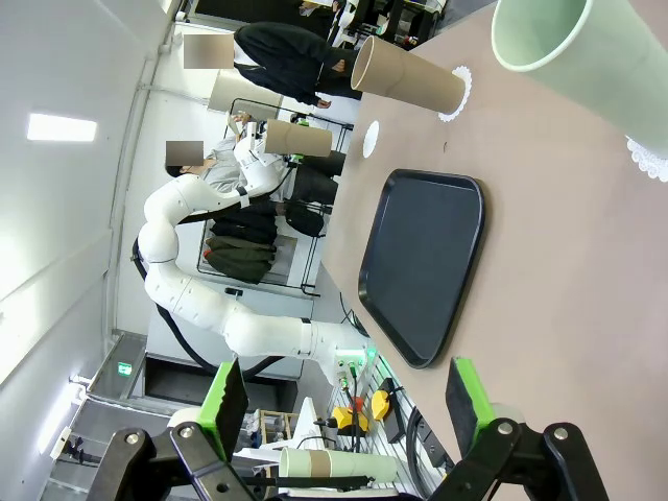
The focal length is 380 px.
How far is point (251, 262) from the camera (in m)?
4.24
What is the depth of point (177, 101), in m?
3.71
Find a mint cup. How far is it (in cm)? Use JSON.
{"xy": [592, 51], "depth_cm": 13.1}
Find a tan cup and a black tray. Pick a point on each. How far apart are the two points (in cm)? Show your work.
Tan cup: pixel (388, 72), depth: about 47.4 cm
Black tray: pixel (430, 214), depth: about 55.8 cm
Offset across the image: about 20.1 cm
Depth offset = 55.8 - 47.4 = 8.4 cm
Straight-line distance = sqrt(offset across the image^2 + depth offset^2) = sqrt(20.1^2 + 8.4^2) = 21.8 cm
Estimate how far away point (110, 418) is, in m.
3.02
